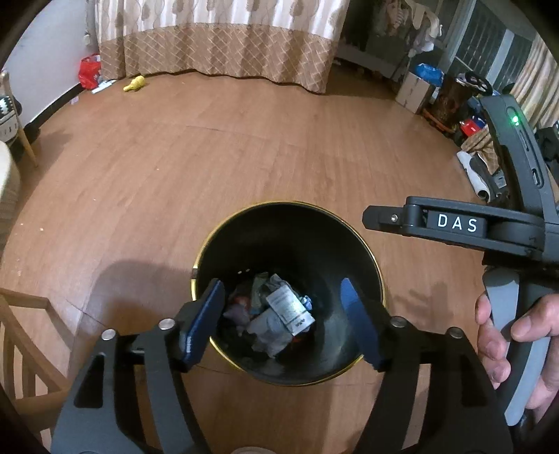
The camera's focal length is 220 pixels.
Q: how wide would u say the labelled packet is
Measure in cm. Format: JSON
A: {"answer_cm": 5}
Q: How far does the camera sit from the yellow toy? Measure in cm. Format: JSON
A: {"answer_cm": 96}
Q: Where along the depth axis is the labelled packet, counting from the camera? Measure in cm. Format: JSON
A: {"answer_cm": 41}
